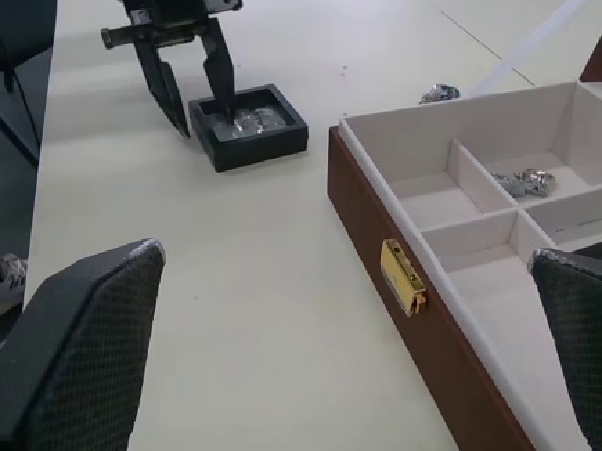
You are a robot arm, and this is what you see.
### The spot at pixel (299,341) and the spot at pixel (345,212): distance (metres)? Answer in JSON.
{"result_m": 0.086}

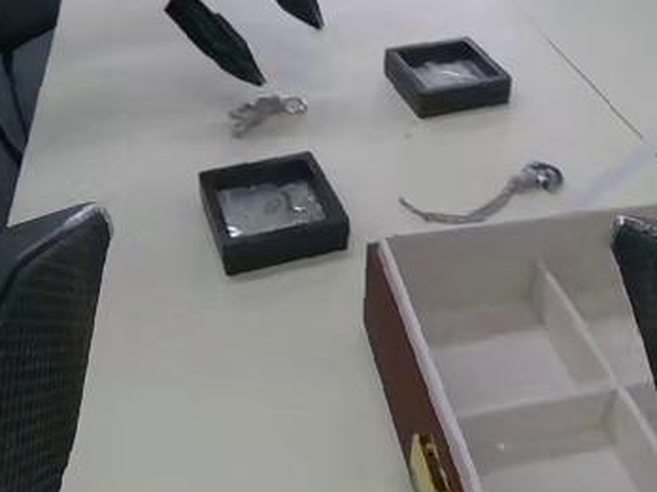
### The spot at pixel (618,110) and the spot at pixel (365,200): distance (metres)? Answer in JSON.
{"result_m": 0.205}

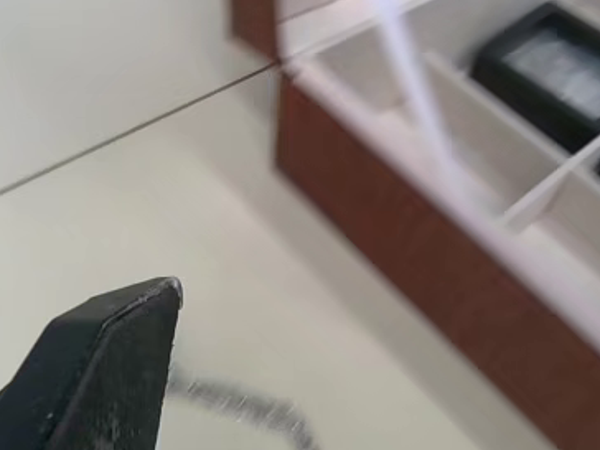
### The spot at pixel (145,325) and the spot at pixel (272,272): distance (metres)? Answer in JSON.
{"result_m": 0.157}

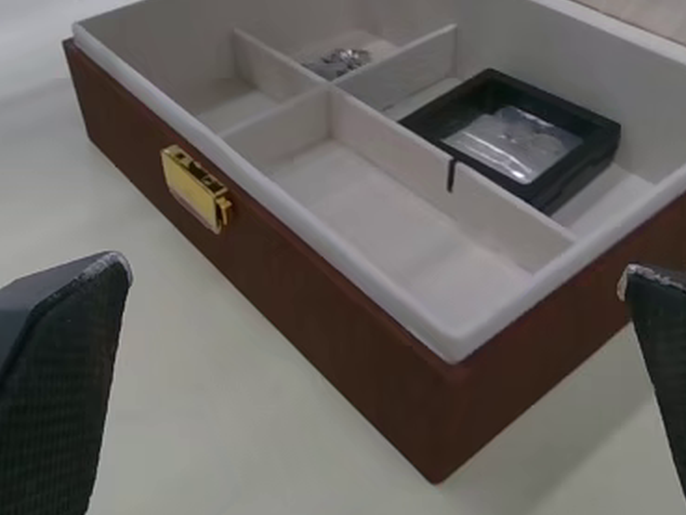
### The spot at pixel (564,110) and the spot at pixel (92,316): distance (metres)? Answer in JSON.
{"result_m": 0.269}

